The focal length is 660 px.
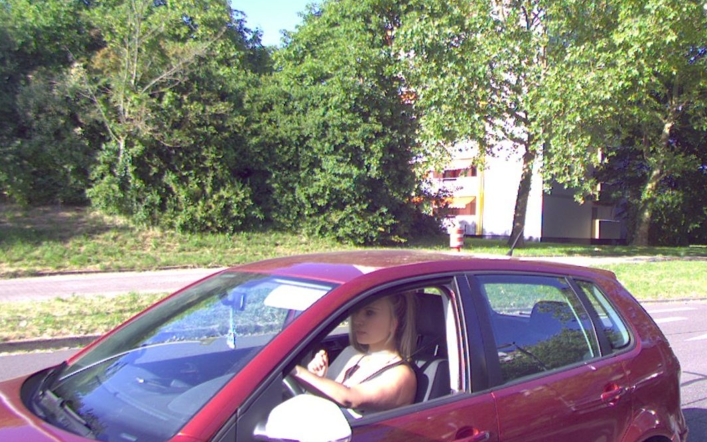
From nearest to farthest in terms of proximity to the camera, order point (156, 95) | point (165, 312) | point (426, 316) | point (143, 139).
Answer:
point (165, 312), point (426, 316), point (143, 139), point (156, 95)

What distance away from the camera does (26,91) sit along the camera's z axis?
2042cm

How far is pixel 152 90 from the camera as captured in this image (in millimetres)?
20366

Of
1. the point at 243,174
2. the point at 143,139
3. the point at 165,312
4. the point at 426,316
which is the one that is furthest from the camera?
the point at 243,174

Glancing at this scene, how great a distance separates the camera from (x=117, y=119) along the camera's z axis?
21518 millimetres

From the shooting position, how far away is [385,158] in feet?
75.1

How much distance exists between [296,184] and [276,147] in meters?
1.48

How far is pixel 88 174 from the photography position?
2020cm

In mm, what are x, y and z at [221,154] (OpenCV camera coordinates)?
(-4217, -2044, 21617)

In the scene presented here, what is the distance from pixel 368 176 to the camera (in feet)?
75.5

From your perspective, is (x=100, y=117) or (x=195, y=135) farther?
(x=195, y=135)

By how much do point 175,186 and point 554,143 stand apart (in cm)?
1200

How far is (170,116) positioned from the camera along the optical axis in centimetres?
2057

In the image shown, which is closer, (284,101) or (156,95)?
(156,95)

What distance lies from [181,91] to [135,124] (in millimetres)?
4350

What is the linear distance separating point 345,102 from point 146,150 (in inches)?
263

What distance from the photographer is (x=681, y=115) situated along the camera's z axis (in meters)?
40.2

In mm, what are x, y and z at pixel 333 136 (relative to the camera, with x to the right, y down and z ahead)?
(-643, -2727, 22334)

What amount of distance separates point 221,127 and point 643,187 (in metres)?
28.4

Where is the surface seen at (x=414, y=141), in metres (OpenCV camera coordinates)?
(2.37, -2.92, 25.16)

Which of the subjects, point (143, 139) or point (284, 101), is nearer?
point (143, 139)

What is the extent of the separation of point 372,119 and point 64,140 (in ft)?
32.2

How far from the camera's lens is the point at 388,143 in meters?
23.6
